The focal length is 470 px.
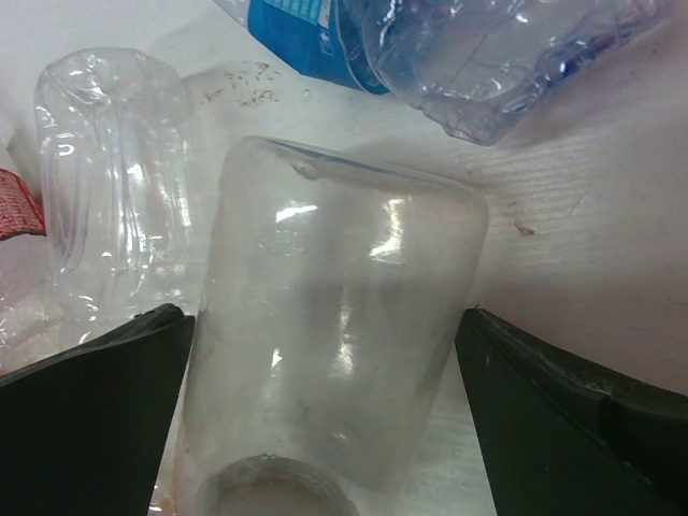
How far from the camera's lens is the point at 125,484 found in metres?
0.101

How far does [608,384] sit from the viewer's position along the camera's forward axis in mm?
84

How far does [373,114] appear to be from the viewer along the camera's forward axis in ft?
0.528

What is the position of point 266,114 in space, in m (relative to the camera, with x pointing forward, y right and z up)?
(0.182, -0.031, 0.056)

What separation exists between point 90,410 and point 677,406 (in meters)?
0.099

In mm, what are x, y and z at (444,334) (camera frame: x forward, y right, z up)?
(144, 31, -24)

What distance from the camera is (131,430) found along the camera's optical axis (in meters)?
0.103

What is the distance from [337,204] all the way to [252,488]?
0.290 ft

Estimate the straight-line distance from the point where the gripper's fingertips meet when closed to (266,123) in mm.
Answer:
82

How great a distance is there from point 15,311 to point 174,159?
0.129 metres

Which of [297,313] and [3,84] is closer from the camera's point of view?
[297,313]

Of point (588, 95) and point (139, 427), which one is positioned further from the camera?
point (588, 95)

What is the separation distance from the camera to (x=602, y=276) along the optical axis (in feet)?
0.438

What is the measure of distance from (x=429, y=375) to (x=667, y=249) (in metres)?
0.074

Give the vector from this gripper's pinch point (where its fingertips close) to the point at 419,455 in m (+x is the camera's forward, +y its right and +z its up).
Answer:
(0.017, 0.034, -0.052)

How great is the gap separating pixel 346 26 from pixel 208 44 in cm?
9.2

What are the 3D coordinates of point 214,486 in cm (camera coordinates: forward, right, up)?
(14.3, -4.0, -7.1)

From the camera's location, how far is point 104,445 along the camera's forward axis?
0.091 meters

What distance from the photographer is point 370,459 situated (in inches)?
5.72

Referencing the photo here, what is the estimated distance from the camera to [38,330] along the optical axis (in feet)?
0.767

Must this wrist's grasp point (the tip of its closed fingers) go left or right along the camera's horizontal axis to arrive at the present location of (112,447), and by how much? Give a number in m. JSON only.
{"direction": "left", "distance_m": 0.041}

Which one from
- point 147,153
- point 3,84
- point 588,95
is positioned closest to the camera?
point 588,95

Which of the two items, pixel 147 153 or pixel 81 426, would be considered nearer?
pixel 81 426

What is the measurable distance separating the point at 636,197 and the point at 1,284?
266 mm

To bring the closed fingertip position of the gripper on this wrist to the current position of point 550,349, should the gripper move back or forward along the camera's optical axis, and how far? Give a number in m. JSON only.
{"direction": "back", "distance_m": 0.046}

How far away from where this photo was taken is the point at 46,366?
0.288ft

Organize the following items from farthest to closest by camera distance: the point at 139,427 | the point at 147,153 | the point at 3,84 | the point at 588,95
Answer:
the point at 3,84, the point at 147,153, the point at 588,95, the point at 139,427
